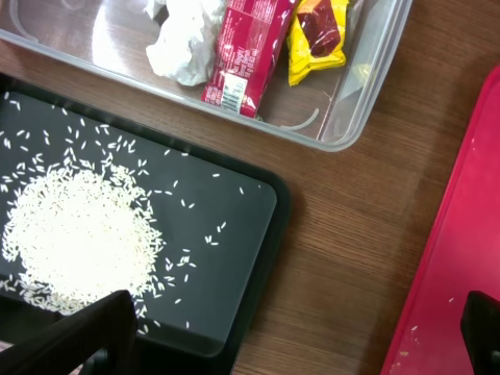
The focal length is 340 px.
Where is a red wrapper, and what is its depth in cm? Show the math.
Pixel: (251, 38)
Edges: (218, 40), (276, 59)
Size in pixels = sqrt((276 - 218)^2 + (59 - 40)^2) = 61 px
Actual size: about 4.6 cm
Depth = focal length * actual size / size in pixels = 340 * 4.6 / 61 = 25.6 cm
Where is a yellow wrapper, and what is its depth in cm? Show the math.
Pixel: (316, 56)
Edges: (288, 42), (343, 42)
Size in pixels = 343 - 288 = 55 px
Actual size: about 4.5 cm
Depth = focal length * actual size / size in pixels = 340 * 4.5 / 55 = 27.8 cm
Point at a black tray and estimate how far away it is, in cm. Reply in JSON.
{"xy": [179, 350], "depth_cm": 29.4}
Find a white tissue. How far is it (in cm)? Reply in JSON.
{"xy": [181, 53], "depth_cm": 23.9}
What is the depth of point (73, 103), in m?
0.278
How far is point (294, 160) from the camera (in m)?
0.304
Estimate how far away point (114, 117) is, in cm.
28.3
